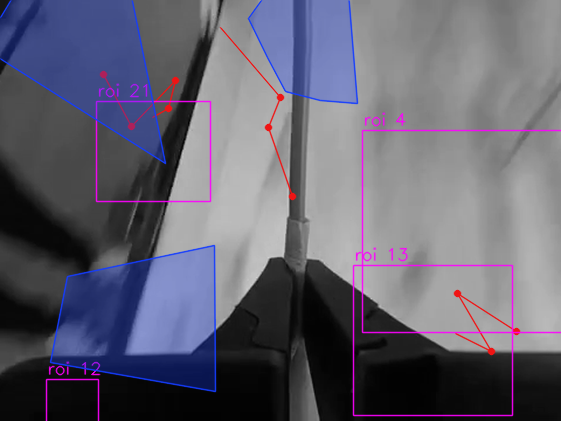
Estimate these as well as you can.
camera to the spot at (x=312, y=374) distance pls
0.088 metres.
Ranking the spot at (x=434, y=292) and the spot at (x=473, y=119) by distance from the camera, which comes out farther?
The spot at (x=473, y=119).
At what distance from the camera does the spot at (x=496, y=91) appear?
0.412 metres.
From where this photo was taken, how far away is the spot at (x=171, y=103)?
0.457 metres.
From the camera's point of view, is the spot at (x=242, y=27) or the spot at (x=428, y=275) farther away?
The spot at (x=242, y=27).
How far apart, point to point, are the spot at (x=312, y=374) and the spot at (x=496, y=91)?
0.426 metres.
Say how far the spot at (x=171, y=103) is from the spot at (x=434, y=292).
0.356 metres.
